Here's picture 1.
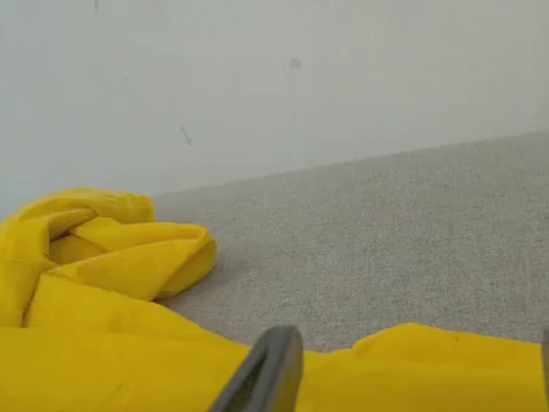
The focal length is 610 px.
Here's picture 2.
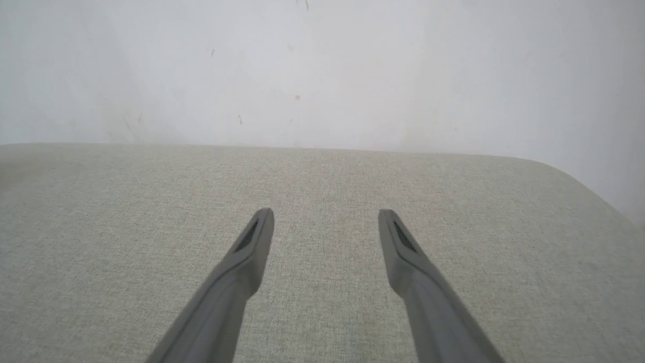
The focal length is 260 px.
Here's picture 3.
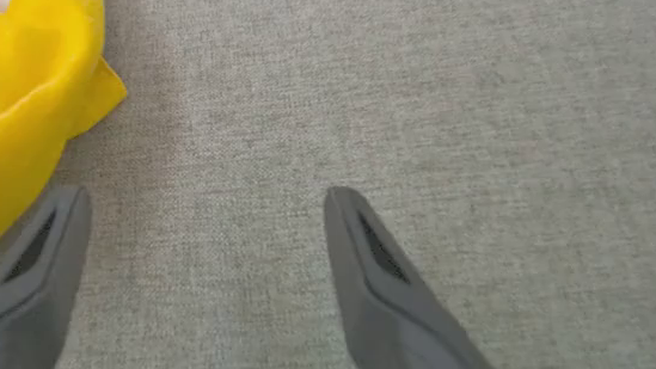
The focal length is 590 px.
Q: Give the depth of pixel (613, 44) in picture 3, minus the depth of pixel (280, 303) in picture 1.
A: -11.6 cm
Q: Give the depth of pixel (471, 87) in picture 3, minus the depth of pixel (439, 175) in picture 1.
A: -21.4 cm
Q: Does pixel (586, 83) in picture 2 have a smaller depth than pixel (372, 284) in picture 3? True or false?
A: False
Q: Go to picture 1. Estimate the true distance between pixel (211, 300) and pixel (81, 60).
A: 37.6 cm
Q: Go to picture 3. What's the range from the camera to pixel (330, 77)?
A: 16.4 cm
